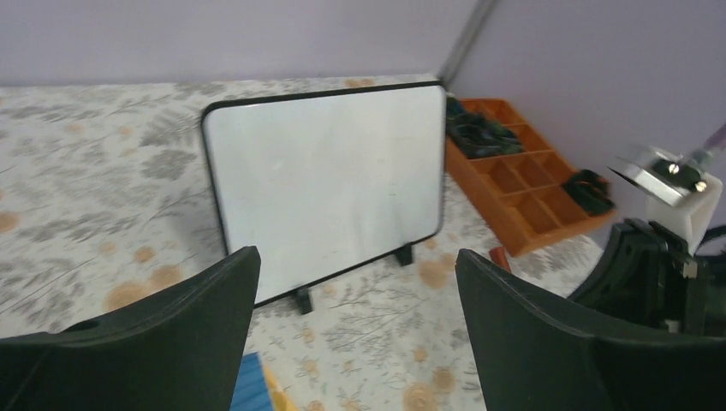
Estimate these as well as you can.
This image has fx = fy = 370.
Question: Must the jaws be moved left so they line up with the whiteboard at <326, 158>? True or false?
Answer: True.

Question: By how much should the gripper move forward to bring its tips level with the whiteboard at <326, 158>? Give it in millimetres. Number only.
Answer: 208

